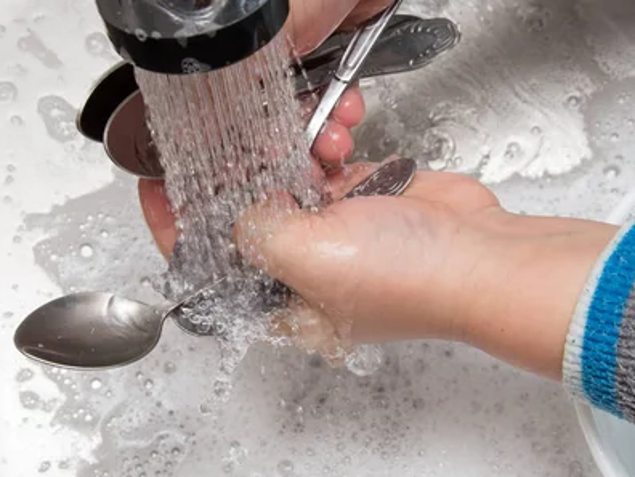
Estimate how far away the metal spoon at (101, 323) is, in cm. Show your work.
Edge pixels: (13, 335), (213, 327)
Actual size across the view ~ 10.8 cm
Size in the image = sqrt((213 - 13)**2 + (335 - 327)**2) = 200 px
Focal length ~ 970 px
Distance = focal length * actual size / size in the image = 970 * 10.8 / 200 = 52.4 cm
